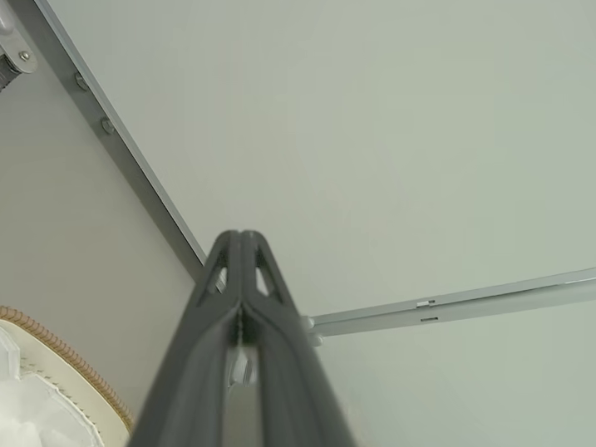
### Where along the depth axis is point x=61, y=141, counting from the camera? I need it in mm. Roughly is fine. Format: JSON
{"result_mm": 632}

### Where along the depth axis is point x=29, y=229, counting from the camera? I need it in mm. Roughly is fine. Format: JSON
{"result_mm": 535}

### Where along the depth axis is point x=347, y=102, counting from the camera? I need it in mm. Roughly is fine. Format: JSON
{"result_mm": 652}

### Where along the depth axis is point x=17, y=27, counting from the camera? I need it in mm. Roughly is fine. Format: JSON
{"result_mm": 495}

### Where along the depth axis is point x=136, y=330, counting from the camera? I need it in mm. Roughly is fine. Format: JSON
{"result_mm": 701}

